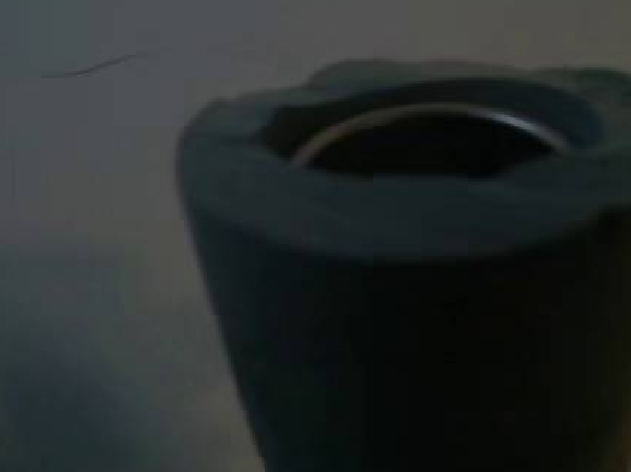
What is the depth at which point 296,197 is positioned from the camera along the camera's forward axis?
0.292 feet

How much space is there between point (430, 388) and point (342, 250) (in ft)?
0.071

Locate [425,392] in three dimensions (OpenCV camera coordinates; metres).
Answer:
(0.011, 0.016, 0.061)

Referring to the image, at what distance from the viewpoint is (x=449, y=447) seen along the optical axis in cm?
6.3

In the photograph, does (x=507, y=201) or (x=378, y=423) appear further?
(x=507, y=201)

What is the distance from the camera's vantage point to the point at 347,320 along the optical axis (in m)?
0.064

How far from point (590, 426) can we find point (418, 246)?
5.6 centimetres

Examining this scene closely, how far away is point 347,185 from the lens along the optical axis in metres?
0.090

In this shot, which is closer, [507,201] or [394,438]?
[394,438]

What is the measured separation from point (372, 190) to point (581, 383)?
5.2cm

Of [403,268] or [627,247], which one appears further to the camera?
[627,247]

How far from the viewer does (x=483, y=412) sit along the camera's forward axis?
0.207 feet

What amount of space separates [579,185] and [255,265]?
55 mm

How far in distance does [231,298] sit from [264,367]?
1.8 cm

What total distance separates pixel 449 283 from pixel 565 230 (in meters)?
0.036

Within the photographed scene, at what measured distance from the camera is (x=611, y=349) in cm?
10.6

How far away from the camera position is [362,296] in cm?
6.3

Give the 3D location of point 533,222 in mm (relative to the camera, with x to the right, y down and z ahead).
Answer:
(33, -2, 88)

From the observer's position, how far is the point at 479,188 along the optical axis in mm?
90

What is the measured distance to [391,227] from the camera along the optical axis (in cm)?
8.3

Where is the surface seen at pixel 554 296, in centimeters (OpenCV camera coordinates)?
(3.6, 0.9, 8.8)
